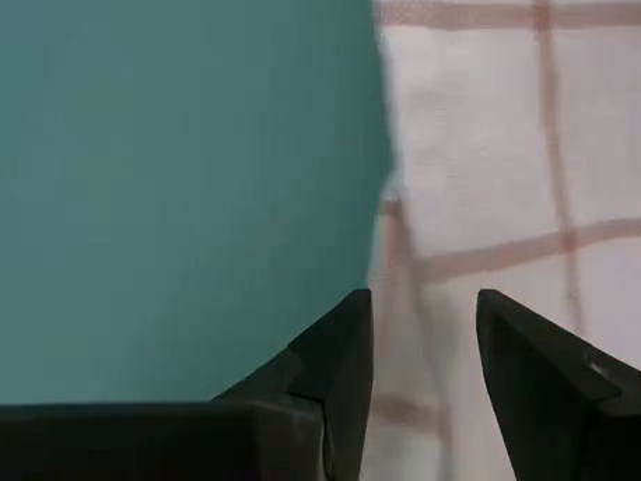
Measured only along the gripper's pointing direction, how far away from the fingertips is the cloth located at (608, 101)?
The axial distance from the jaws to the cloth is 5.8 cm.
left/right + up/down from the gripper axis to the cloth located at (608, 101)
In the tool frame, pointing the fingers straight at the cloth located at (608, 101) calls for a shift of 6.4 cm right and 4.6 cm up.
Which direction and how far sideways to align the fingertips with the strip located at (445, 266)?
Measured left/right from the fingertips, the strip located at (445, 266) sits 0.8 cm right.
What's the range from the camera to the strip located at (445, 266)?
The strip located at (445, 266) lies at roughly 13.3 cm from the camera.
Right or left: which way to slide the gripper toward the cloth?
Relative to the gripper, the cloth is on the right.
